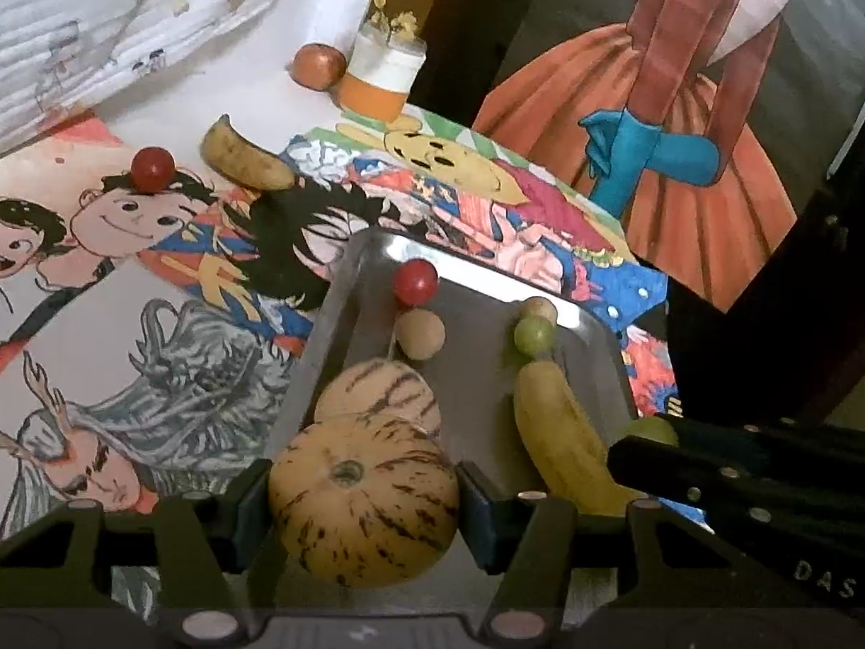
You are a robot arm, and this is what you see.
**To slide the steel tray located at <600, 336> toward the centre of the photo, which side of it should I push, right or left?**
Right.

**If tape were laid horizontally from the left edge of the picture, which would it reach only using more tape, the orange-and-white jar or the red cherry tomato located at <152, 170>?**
The orange-and-white jar.

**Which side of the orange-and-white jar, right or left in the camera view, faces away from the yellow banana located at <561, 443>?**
Left.

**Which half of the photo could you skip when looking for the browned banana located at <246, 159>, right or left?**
Right.

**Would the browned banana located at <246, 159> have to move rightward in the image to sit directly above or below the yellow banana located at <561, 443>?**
Yes.

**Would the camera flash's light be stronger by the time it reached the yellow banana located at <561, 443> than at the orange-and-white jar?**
Yes.

